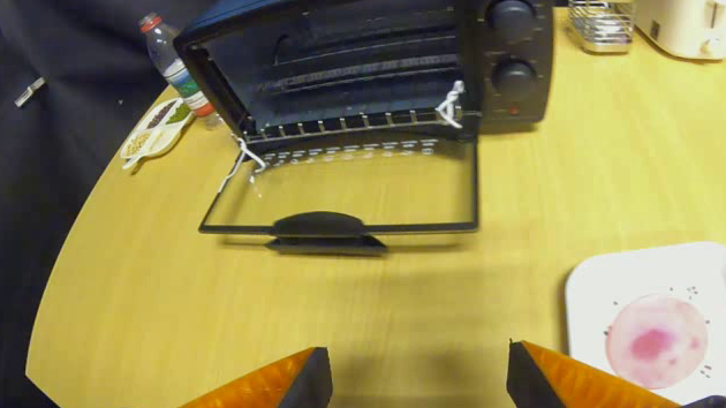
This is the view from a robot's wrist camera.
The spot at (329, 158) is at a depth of 42.1 cm.
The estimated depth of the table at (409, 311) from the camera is 27.7 cm.
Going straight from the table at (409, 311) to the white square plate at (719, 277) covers 26.8 cm.
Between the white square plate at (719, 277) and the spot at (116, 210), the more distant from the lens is the spot at (116, 210).
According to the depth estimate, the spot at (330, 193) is 38.5 cm from the camera.
